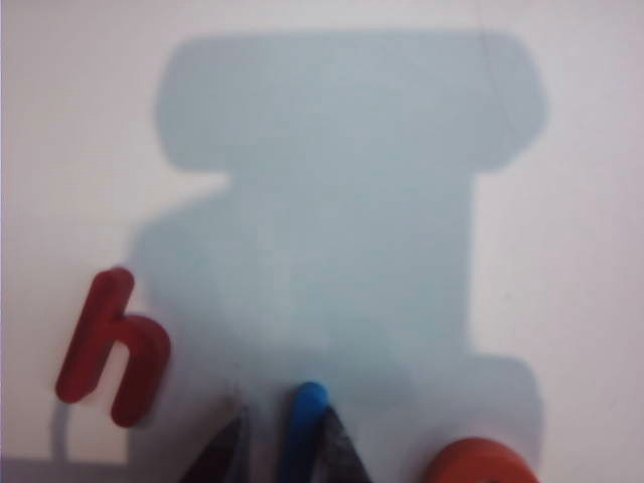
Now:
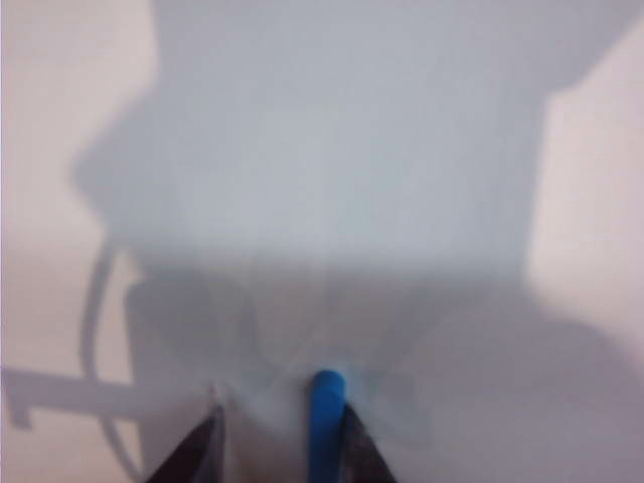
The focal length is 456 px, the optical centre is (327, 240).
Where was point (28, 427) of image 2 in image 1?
out of view
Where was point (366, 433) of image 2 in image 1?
on the gripper
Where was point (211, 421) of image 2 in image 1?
on the gripper
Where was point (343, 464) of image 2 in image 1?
on the gripper
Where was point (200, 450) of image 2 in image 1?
on the gripper
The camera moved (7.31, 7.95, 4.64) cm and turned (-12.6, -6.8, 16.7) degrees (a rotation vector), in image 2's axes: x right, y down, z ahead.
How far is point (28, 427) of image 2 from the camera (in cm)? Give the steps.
In image 1: out of view, so can't triangulate
Estimated depth ≈ 9.7 cm
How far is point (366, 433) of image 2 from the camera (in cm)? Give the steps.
In image 1: it moves with the camera, so can't triangulate
Estimated depth ≈ 8.7 cm
